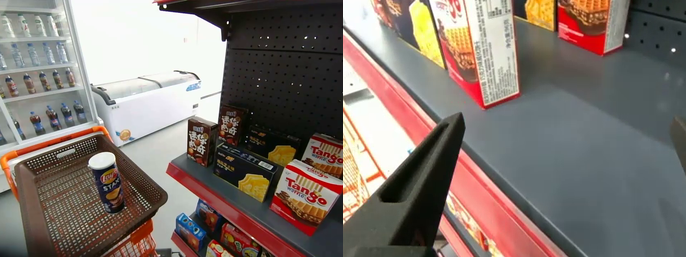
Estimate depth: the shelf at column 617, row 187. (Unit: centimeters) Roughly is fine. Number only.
22
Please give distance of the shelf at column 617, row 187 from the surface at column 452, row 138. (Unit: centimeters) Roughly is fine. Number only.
16
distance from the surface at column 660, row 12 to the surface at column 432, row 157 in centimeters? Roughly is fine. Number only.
39
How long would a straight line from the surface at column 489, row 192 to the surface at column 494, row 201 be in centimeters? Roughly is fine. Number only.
1
